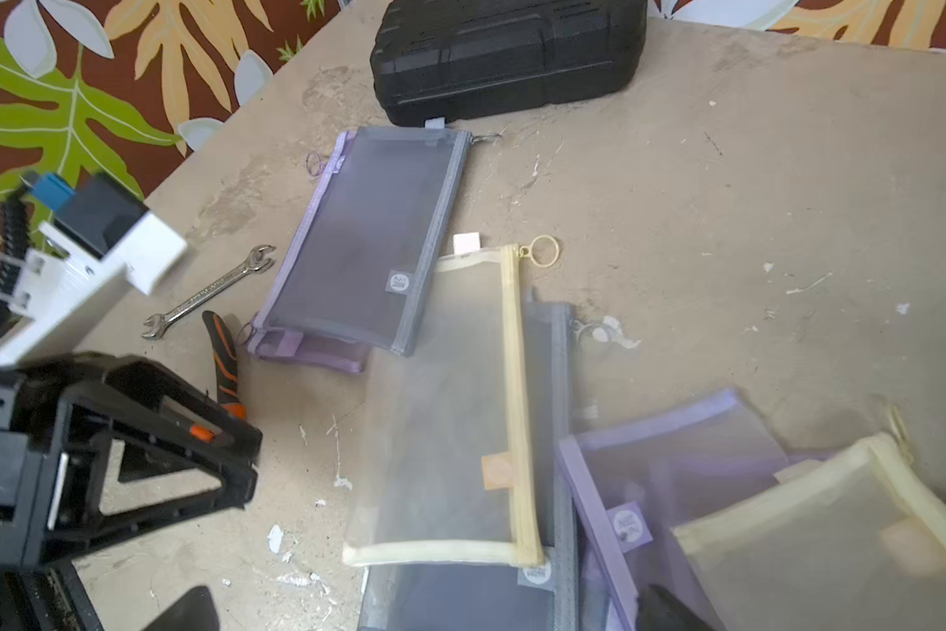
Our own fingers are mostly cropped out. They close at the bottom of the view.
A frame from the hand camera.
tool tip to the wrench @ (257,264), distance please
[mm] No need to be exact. ~399 mm
